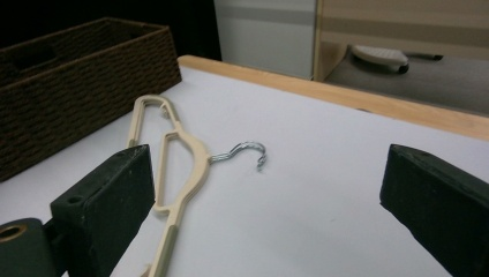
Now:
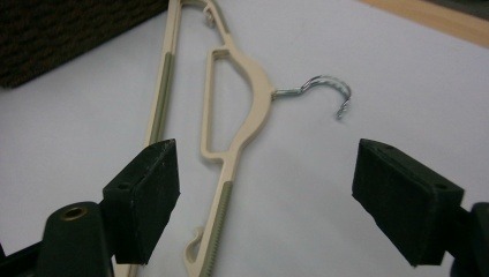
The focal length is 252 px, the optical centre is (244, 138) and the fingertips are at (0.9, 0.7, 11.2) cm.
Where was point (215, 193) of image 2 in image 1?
[162, 236]
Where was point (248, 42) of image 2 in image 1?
[193, 125]
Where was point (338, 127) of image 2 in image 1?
[260, 177]
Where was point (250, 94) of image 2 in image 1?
[193, 161]
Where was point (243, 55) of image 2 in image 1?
[188, 135]
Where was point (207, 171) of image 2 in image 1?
[158, 222]
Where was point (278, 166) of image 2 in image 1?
[213, 211]
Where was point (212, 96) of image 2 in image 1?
[165, 167]
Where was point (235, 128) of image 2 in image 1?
[181, 187]
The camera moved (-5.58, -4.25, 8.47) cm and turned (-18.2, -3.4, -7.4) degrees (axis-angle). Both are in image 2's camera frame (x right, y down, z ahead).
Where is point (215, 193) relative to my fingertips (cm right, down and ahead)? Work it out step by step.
Same point in image 1: (162, 236)
Lens distortion: small
Corrected for the turn = (162, 236) rotated by (18.2, 3.4, 7.4) degrees = (177, 141)
Parallax in y = 141 − 193 = -52 px
Pixels from centre = 141 − 138 = 3 px
Depth = (focal length × move down − pixels from centre × move ahead) ÷ parallax = (252 × (-4.25) − 3 × 8.47) ÷ (-52) = (-1071 − 25.41) ÷ (-52) = -1096.41 ÷ (-52) = 21.1 cm
Right of the camera = (x − centre x) × depth ÷ focal length = (215 − 244) × 21.1 ÷ 252 = -2.4 cm
Down from the camera = (y − centre y) × depth ÷ focal length = (193 − 138) × 21.1 ÷ 252 = 4.6 cm
From the fingertips = (right, down, depth) − fingertips = (-2.4, 4.6, 21.1) − (0.9, 0.7, 11.2) = (-3.3, 3.9, 9.9) cm
If I closed now, would that point be between the fingertips? no
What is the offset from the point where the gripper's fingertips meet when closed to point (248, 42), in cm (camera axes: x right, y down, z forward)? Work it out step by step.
Same point in image 1: (193, 125)
Lens distortion: small
Corrected for the turn = (193, 125) rotated by (18.2, 3.4, 7.4) degrees = (213, 35)
Parallax in x = 213 − 248 = -35 px
Pixels from centre = 213 − 244 = -31 px
Depth = (focal length × move right − pixels from centre × move ahead) ÷ parallax = (252 × (-5.58) − (-31) × 8.47) ÷ (-35) = (-1406.16 − (-262.57)) ÷ (-35) = -1143.59 ÷ (-35) = 32.7 cm
Right of the camera = (x − centre x) × depth ÷ focal length = (248 − 244) × 32.7 ÷ 252 = 0.5 cm
Down from the camera = (y − centre y) × depth ÷ focal length = (42 − 138) × 32.7 ÷ 252 = -12.5 cm
From the fingertips = (right, down, depth) − fingertips = (0.5, -12.5, 32.7) − (0.9, 0.7, 11.2) = (-0.4, -13.2, 21.5) cm
If I closed now, would that point be between the fingertips? no
